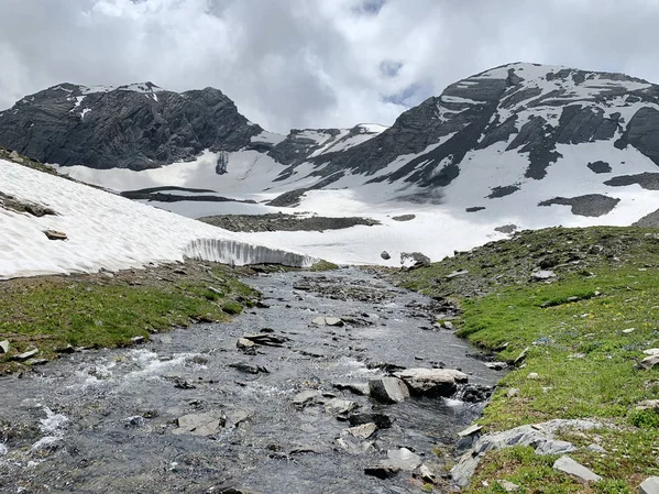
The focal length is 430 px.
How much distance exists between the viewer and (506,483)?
786 cm

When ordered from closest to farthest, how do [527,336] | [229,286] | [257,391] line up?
[257,391]
[527,336]
[229,286]

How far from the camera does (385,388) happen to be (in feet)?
45.2

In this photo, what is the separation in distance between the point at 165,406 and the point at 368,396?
6.18 m

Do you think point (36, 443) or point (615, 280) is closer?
point (36, 443)

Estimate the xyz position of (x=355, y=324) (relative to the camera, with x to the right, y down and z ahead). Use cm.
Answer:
(162, 473, 2631)

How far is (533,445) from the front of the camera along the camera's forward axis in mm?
9040

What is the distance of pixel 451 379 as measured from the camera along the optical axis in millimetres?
15133

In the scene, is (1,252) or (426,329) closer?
(1,252)

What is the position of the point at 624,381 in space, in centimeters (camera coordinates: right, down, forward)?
(823, 375, 1196)

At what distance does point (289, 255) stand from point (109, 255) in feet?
122

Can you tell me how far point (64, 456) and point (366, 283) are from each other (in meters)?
43.3

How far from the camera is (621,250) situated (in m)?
39.9

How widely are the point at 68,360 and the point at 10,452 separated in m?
5.75

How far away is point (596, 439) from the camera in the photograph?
8.94 meters

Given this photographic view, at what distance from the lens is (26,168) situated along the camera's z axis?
35316mm

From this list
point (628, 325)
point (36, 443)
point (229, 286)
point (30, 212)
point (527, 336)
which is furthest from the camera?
point (229, 286)

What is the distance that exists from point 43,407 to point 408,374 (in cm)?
1108

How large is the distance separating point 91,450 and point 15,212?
792 inches

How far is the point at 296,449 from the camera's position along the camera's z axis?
10.2 m

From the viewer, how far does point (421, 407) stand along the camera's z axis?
44.5 ft

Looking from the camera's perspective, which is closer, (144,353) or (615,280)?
(144,353)

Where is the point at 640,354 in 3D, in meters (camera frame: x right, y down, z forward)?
(9.95, 3.45, 13.71)
